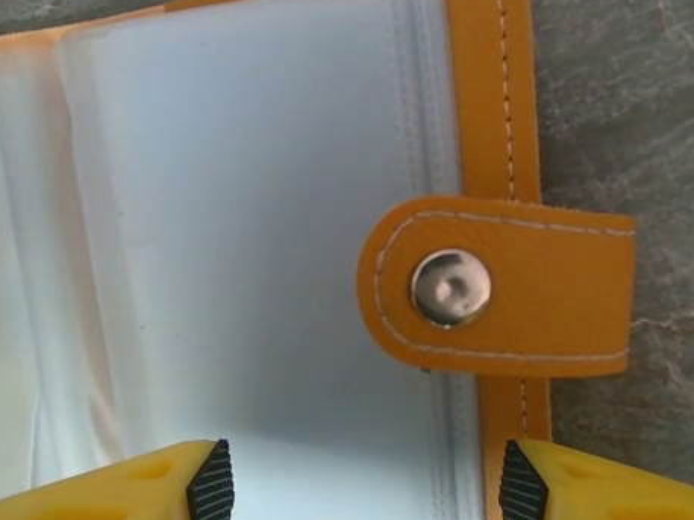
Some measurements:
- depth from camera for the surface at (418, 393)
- 0.097 m
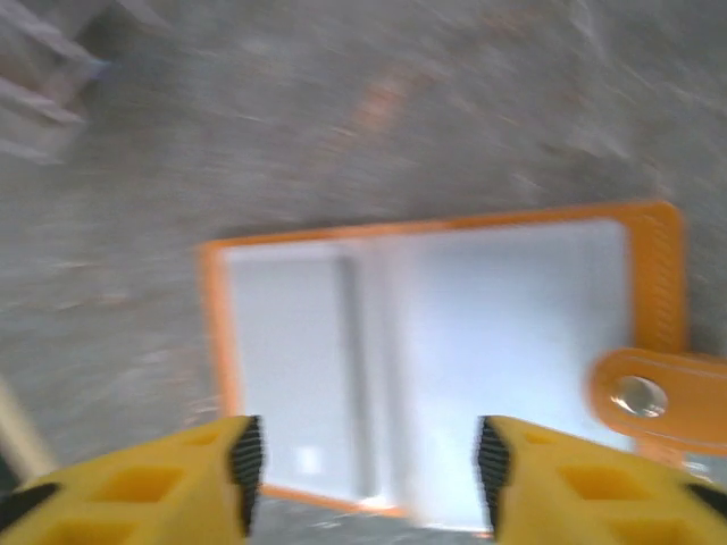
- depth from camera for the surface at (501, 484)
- 0.079 m
